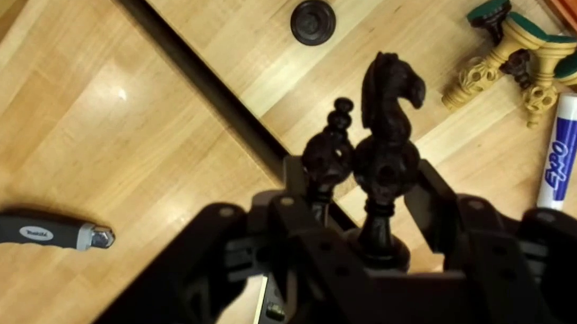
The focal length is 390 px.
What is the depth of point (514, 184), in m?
0.32
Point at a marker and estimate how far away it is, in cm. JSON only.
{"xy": [564, 153], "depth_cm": 28.9}
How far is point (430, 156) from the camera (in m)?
0.33
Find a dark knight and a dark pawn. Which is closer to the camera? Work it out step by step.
Dark knight: at (388, 164), depth ≈ 14.1 cm
Dark pawn: at (313, 22), depth ≈ 30.8 cm
Compare the depths: 14.1 < 30.8
Closer to the camera: dark knight
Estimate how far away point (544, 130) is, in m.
0.30
